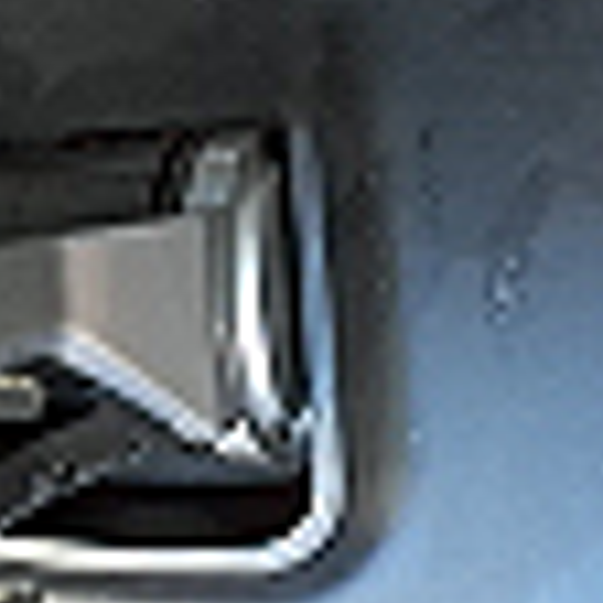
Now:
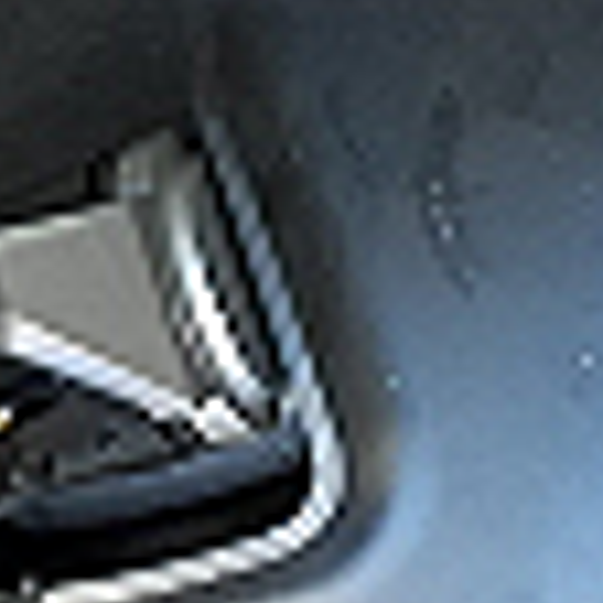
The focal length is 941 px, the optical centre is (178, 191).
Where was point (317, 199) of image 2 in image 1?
[385, 234]
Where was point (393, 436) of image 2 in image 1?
[395, 483]
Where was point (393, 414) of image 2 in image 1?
[401, 463]
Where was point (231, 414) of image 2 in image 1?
[250, 440]
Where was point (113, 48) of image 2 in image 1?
[210, 16]
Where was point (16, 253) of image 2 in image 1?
[93, 265]
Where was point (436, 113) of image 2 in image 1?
[529, 180]
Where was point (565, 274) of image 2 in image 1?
out of view
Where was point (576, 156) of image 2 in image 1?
out of view
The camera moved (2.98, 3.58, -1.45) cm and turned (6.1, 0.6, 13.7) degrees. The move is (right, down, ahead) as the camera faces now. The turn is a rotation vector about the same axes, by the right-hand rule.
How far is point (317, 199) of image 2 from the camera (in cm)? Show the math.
In image 1: (385, 234)
Lens distortion: small
Without the rotation = (385, 234) rotated by (-6.1, -0.6, -13.7) degrees = (393, 284)
Parallax in y = 284 - 199 = 85 px
Pixels from centre = 284 - 191 = 93 px
Depth = (focal length * move down - pixels from centre * move ahead) / parallax = (941 * 3.58 - 93 * (-1.45)) / 85 = (3368.78 - (-134.85)) / 85 = 3503.63 / 85 = 41.2 cm
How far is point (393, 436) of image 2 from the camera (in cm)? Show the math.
In image 1: (395, 483)
Lens distortion: small
Without the rotation = (395, 483) rotated by (-6.1, -0.6, -13.7) degrees = (470, 533)
Parallax in y = 533 - 436 = 97 px
Pixels from centre = 533 - 191 = 342 px
Depth = (focal length * move down - pixels from centre * move ahead) / parallax = (941 * 3.58 - 342 * (-1.45)) / 97 = (3368.78 - (-495.9)) / 97 = 3864.68 / 97 = 39.8 cm
